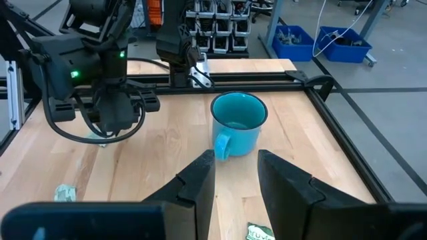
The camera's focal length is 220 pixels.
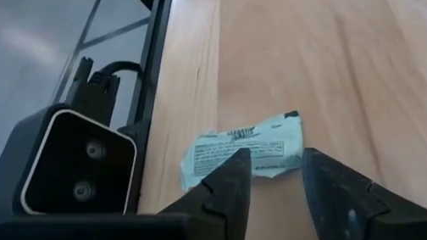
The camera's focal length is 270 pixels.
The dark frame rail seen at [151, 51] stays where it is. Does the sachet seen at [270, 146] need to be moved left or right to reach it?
left
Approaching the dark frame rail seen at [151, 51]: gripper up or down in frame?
up
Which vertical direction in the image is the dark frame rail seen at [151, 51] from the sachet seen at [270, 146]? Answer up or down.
up
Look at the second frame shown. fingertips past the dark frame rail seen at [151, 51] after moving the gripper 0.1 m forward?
yes
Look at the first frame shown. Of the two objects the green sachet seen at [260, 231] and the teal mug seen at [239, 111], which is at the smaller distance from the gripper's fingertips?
green sachet
